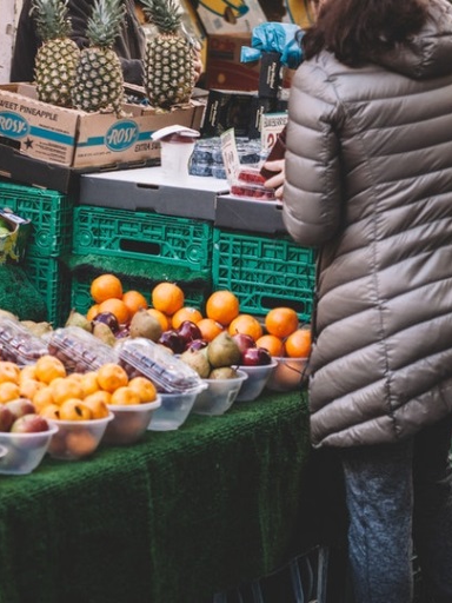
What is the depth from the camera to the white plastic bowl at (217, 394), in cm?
378.7
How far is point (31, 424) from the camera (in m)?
3.146
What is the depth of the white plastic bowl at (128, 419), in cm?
340.2
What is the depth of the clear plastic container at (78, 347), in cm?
382.8
